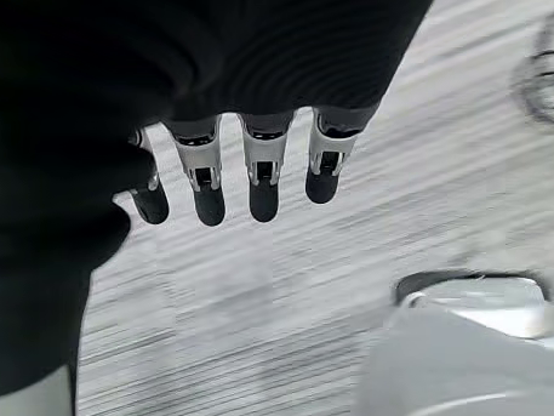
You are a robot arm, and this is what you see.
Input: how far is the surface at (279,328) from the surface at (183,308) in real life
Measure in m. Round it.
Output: Around 0.19 meters.
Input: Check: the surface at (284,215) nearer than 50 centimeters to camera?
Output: No.
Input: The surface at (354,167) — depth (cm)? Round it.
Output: Around 67 centimeters.
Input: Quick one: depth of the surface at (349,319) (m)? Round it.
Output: Around 0.61 meters.
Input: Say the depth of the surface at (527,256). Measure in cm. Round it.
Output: Around 57 centimeters.
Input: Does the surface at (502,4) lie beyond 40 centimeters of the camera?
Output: Yes.
